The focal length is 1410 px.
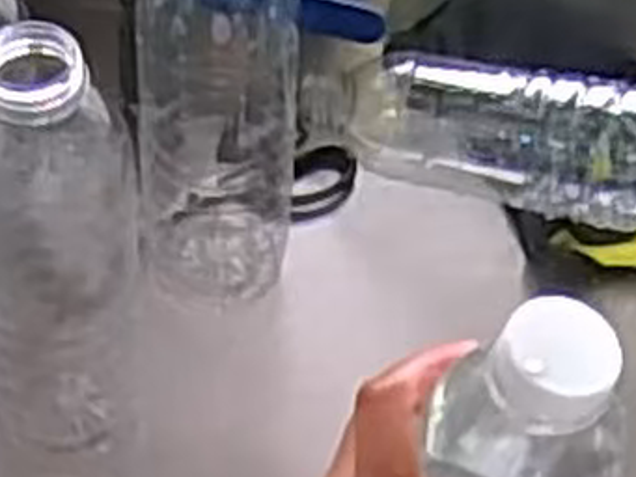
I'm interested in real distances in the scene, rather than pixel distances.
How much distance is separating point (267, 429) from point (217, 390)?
0.089 ft

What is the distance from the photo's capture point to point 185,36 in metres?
0.489

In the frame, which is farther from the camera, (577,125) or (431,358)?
(577,125)

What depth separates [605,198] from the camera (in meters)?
0.624

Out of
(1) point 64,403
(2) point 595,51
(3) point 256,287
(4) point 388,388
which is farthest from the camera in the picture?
(2) point 595,51

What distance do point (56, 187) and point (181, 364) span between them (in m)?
0.093

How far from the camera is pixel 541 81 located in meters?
0.606

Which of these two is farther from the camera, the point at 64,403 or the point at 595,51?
the point at 595,51

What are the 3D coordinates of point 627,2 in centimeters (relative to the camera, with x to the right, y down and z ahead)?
(15.1, -11.5, 69.3)

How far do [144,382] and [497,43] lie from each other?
0.240 meters

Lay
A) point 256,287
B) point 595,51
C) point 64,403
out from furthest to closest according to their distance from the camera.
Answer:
point 595,51 > point 256,287 > point 64,403

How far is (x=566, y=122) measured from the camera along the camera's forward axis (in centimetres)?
58.9

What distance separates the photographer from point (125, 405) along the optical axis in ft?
1.889

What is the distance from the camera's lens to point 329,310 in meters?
0.673

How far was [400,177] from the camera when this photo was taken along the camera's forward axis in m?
0.660

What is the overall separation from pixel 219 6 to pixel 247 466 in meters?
0.203

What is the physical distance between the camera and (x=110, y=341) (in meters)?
0.584

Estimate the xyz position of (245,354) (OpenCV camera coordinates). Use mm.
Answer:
(-31, 50, 605)

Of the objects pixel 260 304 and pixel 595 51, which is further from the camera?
pixel 595 51

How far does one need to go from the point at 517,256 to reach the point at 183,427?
17.6cm

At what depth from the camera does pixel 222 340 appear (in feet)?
1.982

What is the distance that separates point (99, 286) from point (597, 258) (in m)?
0.218

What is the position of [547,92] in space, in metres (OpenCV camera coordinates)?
(0.097, -0.062, 0.596)
